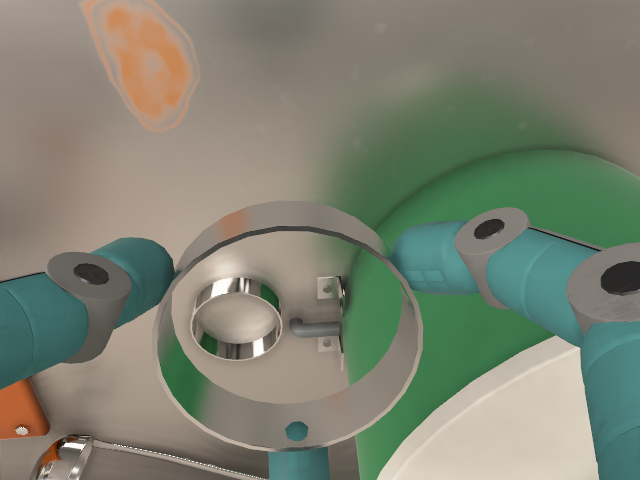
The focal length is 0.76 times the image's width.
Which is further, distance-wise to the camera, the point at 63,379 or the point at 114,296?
the point at 63,379

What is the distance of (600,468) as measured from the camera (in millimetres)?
72

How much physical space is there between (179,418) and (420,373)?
353 millimetres

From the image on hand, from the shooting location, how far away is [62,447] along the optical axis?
1.610 feet

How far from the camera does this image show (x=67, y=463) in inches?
18.86

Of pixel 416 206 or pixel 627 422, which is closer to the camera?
pixel 627 422

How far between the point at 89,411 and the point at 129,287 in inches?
18.89

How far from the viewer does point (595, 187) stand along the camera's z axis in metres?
0.339

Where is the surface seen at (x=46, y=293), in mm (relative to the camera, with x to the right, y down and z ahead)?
(-58, 11, 104)

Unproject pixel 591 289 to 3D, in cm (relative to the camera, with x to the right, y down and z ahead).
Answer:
(5.1, 0.9, 9.2)

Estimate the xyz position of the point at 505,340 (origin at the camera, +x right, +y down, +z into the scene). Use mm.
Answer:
(97, 53, 256)

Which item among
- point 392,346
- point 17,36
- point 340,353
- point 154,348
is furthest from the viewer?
point 340,353

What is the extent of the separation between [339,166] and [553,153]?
0.176 m

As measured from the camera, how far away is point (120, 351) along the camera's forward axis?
1.581 feet

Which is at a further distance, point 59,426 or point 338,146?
point 59,426

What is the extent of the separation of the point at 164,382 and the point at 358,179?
283 mm

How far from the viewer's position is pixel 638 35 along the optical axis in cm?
36.6

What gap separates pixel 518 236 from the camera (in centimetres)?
12.0

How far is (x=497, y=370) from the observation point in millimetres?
243

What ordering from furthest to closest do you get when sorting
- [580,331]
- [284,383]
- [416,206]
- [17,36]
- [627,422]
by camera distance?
[284,383], [416,206], [17,36], [580,331], [627,422]

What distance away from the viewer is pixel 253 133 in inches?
14.86

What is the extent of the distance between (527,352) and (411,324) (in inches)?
4.27

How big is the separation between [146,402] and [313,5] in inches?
16.72
